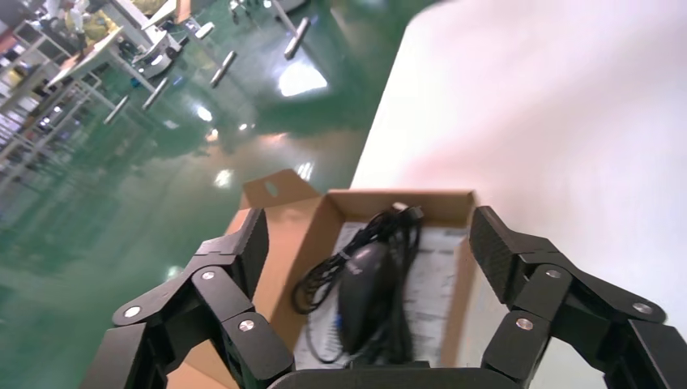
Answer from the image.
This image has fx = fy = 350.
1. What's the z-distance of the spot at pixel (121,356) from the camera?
3.2 in
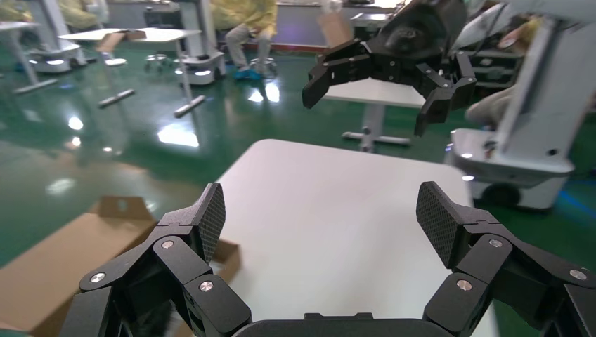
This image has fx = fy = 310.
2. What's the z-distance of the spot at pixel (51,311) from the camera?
17.0 in
